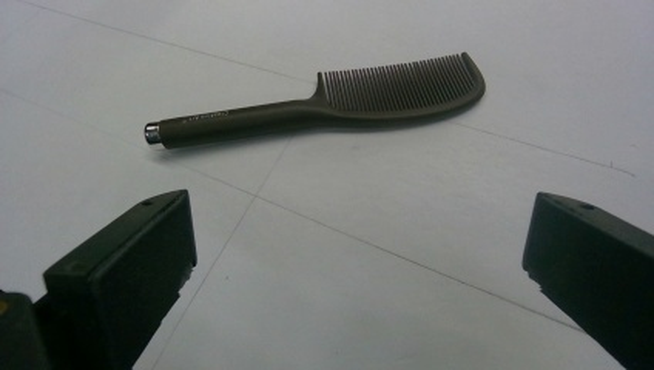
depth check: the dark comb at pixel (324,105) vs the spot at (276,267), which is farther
the dark comb at pixel (324,105)
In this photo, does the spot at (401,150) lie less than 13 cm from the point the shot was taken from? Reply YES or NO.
NO
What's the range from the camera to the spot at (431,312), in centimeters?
16.2 cm
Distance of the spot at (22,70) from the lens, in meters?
0.281 m
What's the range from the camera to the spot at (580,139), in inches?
7.6 in
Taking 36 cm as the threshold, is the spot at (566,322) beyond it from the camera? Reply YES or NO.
NO
